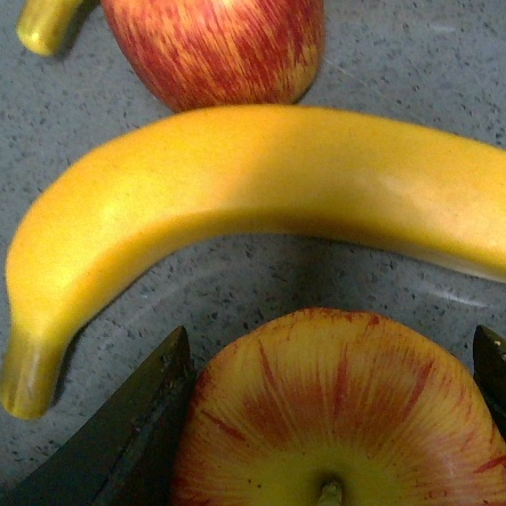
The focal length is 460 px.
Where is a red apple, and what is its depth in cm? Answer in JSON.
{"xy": [211, 31], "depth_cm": 12.0}
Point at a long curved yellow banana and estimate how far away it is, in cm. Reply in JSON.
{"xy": [443, 198], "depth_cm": 11.8}
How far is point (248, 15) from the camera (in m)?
0.119
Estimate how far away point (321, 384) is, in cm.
7.2
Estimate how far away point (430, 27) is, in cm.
17.4
